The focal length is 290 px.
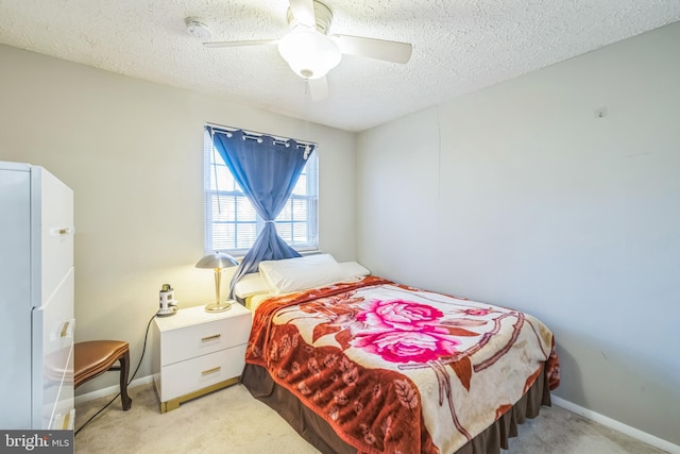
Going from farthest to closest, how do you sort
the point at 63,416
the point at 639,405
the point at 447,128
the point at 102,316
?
the point at 447,128 → the point at 102,316 → the point at 639,405 → the point at 63,416

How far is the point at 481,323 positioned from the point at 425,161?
1654 mm

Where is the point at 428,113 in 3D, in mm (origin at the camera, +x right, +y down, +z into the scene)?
(875, -1121, 2826)

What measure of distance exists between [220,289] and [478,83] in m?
2.81

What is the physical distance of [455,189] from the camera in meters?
2.64

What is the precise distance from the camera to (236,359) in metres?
2.23

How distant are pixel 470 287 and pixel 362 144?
2065mm

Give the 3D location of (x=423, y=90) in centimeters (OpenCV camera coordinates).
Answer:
(72, -117, 246)

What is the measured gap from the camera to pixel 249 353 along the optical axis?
221cm

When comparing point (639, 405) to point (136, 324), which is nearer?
point (639, 405)

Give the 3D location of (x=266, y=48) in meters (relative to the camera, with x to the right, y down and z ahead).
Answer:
(-0.48, -1.15, 1.85)

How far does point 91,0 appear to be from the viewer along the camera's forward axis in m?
1.45

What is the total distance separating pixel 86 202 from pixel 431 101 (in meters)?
2.93

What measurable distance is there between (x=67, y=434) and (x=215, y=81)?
228 cm

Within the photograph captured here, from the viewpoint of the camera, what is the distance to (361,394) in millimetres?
1357

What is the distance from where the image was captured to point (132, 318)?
2.23 metres

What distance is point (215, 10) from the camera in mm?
1523

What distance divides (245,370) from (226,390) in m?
0.18

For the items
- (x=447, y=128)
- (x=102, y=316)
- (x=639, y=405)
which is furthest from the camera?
(x=447, y=128)

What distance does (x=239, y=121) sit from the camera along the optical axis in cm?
273

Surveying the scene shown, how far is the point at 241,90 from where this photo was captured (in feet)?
7.99

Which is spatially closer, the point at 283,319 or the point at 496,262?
the point at 283,319

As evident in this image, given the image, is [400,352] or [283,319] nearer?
[400,352]
